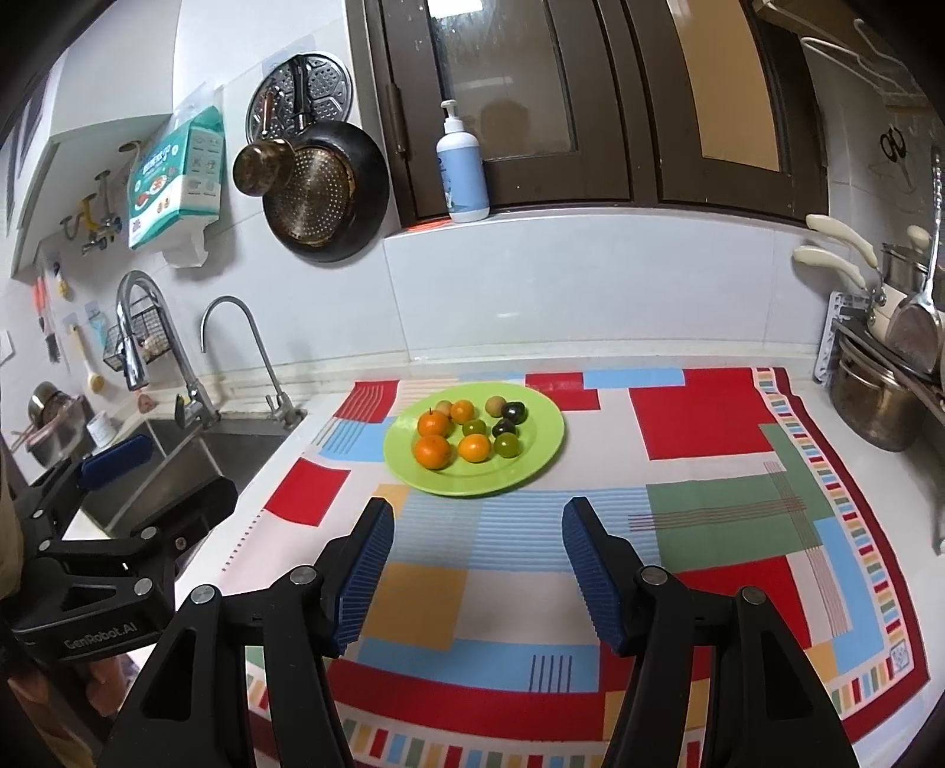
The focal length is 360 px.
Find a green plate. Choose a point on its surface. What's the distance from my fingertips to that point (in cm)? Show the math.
Where the fingertips would meet: pixel (480, 506), depth ~ 12.9 cm
Green plate: pixel (543, 430), depth ~ 42.6 cm
Forward = object depth - fingertip depth = 42.6 - 12.9 = 29.7 cm
Right of the fingertips ~ 7.6 cm
Down from the fingertips ~ -0.9 cm
Straight-line distance = sqrt(forward**2 + right**2 + down**2) = sqrt(29.7**2 + 7.6**2 + (-0.9)**2) = 30.7 cm
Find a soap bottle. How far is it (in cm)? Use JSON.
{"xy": [458, 150], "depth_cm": 39.6}
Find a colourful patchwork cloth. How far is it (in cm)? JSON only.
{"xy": [477, 662], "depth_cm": 22.0}
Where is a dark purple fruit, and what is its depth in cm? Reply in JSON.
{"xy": [513, 412], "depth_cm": 44.8}
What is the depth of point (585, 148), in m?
0.414
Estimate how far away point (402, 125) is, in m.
0.425
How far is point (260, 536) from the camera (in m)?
0.341
